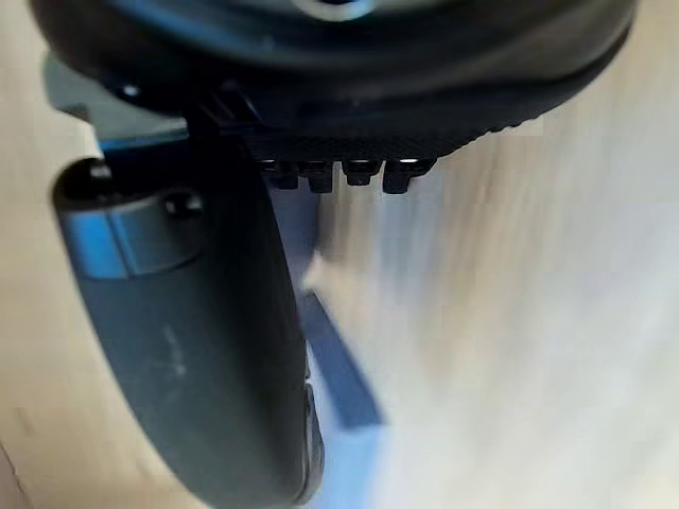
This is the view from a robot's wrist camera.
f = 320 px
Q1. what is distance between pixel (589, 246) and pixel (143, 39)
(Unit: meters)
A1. Best guess: 0.143 meters.

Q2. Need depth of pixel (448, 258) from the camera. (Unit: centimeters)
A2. Pixel (448, 258) sits about 17.7 centimeters away.

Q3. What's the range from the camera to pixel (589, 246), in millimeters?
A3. Maybe 120 millimeters.

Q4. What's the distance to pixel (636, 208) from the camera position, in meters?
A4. It's about 0.107 meters away.

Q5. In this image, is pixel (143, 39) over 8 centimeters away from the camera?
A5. Nope.

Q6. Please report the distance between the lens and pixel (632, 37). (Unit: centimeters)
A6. About 9.7 centimeters from the camera.

